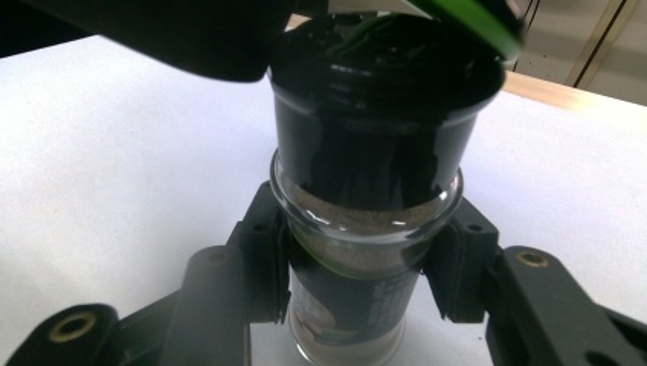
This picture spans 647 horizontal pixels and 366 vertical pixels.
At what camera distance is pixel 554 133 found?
22.3 centimetres

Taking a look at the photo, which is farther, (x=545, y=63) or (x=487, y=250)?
(x=545, y=63)

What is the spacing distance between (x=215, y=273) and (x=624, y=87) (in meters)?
1.502

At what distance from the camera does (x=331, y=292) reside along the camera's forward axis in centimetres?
6.8

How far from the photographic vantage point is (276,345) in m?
0.119

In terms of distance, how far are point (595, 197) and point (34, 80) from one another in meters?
0.408

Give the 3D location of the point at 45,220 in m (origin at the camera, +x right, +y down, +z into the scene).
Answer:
(-0.136, 0.019, 0.161)

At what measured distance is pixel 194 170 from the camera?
0.190 metres

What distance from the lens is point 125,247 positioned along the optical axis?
149 millimetres

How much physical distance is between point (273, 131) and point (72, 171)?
0.118m

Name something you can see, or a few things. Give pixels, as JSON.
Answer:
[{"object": "small glass jar", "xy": [366, 153]}]

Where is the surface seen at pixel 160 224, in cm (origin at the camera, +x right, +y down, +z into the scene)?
(-7.8, 2.1, 16.0)

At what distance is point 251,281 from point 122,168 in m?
0.159

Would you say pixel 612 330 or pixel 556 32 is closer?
pixel 612 330

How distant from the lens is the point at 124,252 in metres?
0.148

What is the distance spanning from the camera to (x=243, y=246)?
0.231 ft

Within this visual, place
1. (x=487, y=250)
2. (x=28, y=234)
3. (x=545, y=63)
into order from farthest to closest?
1. (x=545, y=63)
2. (x=28, y=234)
3. (x=487, y=250)

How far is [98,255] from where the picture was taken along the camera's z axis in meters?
0.146
